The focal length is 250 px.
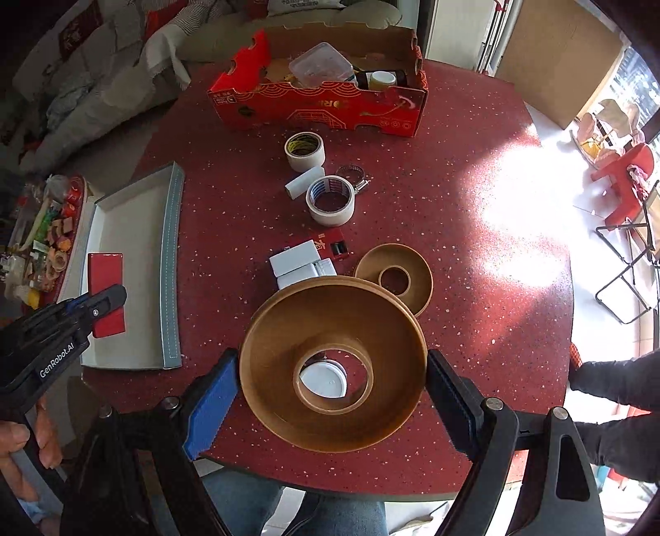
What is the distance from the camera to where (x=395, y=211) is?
11.38 inches

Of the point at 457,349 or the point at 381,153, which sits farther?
the point at 381,153

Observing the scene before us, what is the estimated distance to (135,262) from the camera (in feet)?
0.968

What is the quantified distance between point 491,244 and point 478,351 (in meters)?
0.134

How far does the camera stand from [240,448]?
0.241 m

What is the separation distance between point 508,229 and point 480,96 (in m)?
0.297

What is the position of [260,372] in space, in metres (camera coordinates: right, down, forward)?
(-0.032, 0.040, 0.106)

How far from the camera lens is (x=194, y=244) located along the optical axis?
299 mm

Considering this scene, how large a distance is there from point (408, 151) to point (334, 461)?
402mm

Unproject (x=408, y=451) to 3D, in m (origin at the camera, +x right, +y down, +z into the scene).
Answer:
(0.085, 0.190, 0.230)

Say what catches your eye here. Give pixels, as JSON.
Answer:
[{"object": "large tan ring-shaped dish", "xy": [334, 330]}]

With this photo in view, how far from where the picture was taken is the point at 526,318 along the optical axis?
250 mm

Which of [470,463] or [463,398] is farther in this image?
[470,463]

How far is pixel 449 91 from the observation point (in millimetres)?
333

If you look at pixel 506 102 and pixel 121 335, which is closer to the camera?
pixel 121 335

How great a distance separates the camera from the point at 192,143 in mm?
342

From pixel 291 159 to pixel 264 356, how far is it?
0.259 meters

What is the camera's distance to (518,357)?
0.241m
